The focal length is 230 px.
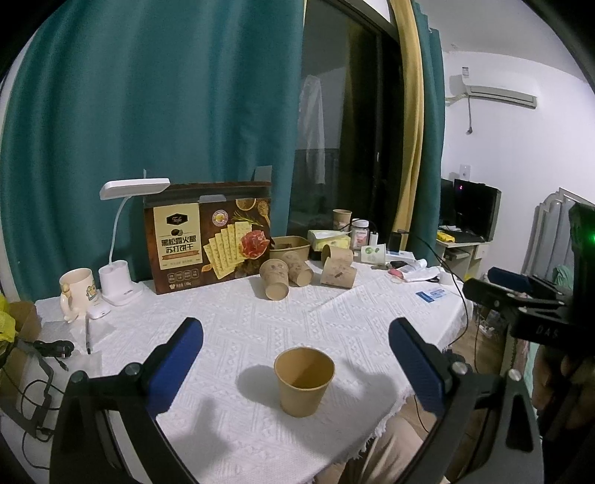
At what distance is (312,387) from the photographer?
278 millimetres

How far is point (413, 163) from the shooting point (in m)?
1.052

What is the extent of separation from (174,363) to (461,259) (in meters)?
1.840

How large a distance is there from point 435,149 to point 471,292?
1226mm

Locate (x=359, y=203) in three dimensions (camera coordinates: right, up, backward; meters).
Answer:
(0.405, 0.317, -1.382)

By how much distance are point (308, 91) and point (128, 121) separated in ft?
4.666

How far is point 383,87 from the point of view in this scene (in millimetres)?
1057

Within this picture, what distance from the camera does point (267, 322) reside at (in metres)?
0.446

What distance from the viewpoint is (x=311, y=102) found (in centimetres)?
141.7

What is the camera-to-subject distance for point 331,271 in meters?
0.577

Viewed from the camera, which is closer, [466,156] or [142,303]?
[142,303]

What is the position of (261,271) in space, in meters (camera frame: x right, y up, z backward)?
(-0.083, -0.044, -0.562)

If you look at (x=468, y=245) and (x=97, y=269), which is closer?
(x=97, y=269)

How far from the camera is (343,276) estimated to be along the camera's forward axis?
572mm

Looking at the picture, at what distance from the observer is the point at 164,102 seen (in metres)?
0.426

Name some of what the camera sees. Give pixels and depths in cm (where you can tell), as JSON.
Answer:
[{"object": "mug", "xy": [76, 290]}, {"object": "brown tub", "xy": [295, 246]}, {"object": "white tablecloth", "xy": [238, 320], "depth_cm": 44.4}, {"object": "white desk lamp", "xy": [120, 264], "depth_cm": 45.5}, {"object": "plain brown paper cup", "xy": [304, 381], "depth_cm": 28.3}, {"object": "cracker box", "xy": [208, 235], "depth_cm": 53.2}]

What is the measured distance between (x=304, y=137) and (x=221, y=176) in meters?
1.088

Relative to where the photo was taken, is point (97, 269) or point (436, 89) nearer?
point (97, 269)
